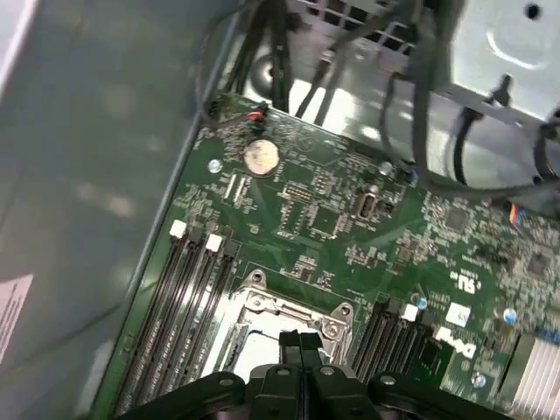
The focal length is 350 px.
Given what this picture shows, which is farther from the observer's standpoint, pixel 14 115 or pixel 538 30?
pixel 538 30

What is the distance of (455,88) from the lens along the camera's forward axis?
128 mm

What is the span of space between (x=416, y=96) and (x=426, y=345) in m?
0.139

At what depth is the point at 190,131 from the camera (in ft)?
0.647

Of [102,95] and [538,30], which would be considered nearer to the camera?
[102,95]

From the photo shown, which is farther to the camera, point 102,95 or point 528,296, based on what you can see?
point 528,296

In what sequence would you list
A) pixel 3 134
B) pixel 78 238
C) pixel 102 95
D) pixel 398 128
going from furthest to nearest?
pixel 398 128 > pixel 78 238 > pixel 102 95 > pixel 3 134

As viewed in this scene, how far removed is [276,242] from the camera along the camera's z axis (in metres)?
0.206

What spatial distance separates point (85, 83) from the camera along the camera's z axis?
0.270 feet

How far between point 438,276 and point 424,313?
0.101ft

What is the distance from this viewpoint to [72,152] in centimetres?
9.1

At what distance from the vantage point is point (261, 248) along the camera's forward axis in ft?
0.675

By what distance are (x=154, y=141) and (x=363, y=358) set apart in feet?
0.549

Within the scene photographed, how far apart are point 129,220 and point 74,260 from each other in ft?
0.133

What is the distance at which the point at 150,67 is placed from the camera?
11.9 cm

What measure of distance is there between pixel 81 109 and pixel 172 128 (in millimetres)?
82

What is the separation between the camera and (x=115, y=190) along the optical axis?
0.131 metres

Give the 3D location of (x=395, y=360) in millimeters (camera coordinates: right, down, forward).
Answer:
(69, 88, 206)

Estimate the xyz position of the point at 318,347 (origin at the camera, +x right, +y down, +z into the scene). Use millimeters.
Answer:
(15, 53, 136)

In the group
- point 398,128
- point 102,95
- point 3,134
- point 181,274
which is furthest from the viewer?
point 398,128

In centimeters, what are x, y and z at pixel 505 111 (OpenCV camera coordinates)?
(8.6, -3.9, 13.1)

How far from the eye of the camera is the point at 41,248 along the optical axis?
9.8 centimetres

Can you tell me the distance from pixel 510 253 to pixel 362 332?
0.104 m
